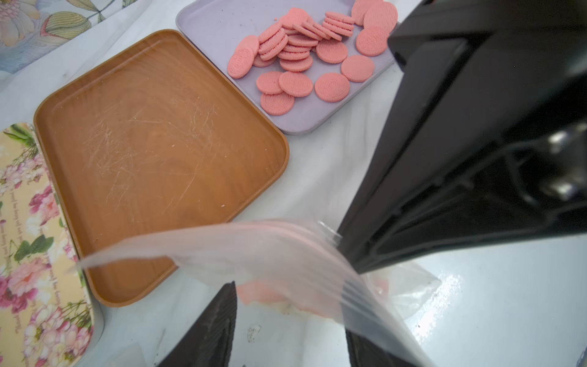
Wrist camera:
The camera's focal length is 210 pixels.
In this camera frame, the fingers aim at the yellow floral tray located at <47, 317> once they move down.
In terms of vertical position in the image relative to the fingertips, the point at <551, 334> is further down.
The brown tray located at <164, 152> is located 224 millimetres from the end effector's fingertips.
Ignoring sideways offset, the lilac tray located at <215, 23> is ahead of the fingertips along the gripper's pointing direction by 334 millimetres.
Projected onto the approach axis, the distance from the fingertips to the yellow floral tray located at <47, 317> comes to 50 millimetres.
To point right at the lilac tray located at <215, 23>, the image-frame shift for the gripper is up.
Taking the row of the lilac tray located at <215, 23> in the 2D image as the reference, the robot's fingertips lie below it.
